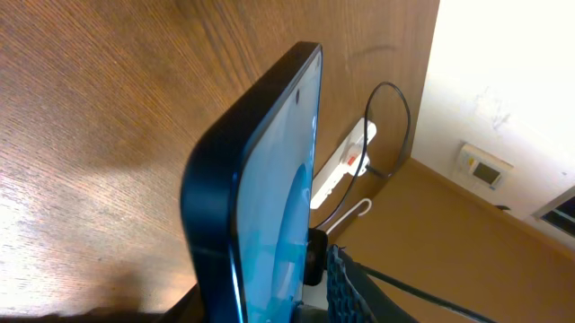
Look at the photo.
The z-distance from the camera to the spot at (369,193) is 91.3 centimetres.
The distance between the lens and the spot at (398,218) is 92.4 centimetres.
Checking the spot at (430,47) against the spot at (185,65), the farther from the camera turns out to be the spot at (430,47).
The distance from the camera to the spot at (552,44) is 44.4 centimetres.
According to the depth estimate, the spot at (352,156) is 54.3 centimetres from the camera.
